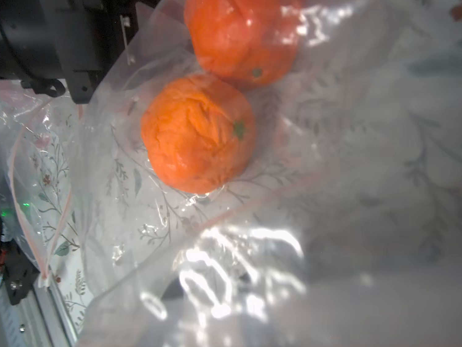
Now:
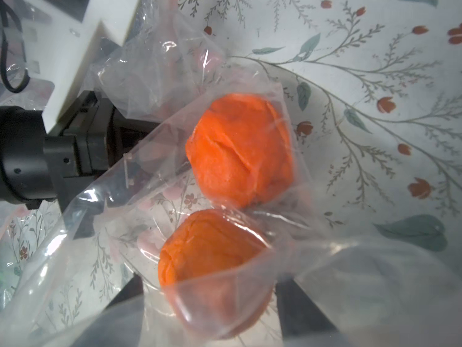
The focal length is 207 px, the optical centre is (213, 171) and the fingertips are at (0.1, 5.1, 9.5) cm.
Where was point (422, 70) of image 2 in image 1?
out of view
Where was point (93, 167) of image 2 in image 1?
[85, 2]
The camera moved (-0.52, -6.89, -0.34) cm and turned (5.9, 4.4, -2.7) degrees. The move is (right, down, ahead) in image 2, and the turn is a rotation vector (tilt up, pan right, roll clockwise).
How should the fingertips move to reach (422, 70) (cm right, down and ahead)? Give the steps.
Match in image 1: out of view, so can't triangulate
Depth ~ 14.0 cm
Right of the camera ~ 14.2 cm
Down from the camera ~ -6.3 cm
From the fingertips = (right, down, depth) - fingertips = (14.2, -6.3, 14.0) - (0.1, 5.1, 9.5) = (14.1, -11.4, 4.5) cm
Is that point where the fingertips would close? no
